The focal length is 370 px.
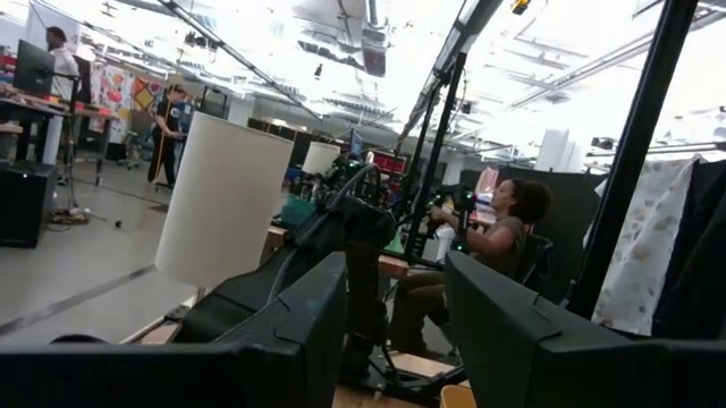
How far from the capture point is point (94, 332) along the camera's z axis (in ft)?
6.713

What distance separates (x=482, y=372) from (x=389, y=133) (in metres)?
5.518

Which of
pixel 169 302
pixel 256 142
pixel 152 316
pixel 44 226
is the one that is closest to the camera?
pixel 256 142

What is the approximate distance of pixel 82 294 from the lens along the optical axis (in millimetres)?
2410

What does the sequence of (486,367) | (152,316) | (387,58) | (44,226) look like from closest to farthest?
(486,367)
(152,316)
(44,226)
(387,58)

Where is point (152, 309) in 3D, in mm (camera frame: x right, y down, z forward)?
(-1429, 692, 2448)

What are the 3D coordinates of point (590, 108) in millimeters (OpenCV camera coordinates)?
(2566, -1127, 4152)

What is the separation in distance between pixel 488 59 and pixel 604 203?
4240 millimetres

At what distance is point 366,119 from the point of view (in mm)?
5394

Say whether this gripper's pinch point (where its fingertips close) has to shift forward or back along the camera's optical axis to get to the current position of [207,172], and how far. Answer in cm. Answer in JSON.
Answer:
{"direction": "forward", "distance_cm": 40.9}

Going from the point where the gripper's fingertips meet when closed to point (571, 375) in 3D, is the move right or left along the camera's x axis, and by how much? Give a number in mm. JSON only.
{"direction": "right", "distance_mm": 19}

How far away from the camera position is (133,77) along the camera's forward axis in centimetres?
517.8

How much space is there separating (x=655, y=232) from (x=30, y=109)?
5.098 meters

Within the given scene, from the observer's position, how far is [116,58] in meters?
5.157

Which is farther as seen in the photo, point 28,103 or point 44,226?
point 28,103

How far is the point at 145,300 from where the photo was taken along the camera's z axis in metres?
2.544

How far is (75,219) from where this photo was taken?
357.1cm

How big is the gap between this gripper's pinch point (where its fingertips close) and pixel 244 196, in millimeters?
469

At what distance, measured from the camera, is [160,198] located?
5169 millimetres

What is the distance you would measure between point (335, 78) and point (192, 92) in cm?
210.5

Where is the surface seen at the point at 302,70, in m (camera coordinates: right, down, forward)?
(-0.914, -1.977, 5.320)

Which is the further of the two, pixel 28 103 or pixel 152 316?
pixel 28 103

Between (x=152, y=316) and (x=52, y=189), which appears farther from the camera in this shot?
(x=52, y=189)

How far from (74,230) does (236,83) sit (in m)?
2.976

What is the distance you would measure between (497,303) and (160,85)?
6.315 m

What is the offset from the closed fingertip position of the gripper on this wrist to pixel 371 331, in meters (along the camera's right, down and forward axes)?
(0.001, 0.205, 0.551)

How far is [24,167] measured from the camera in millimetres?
2915
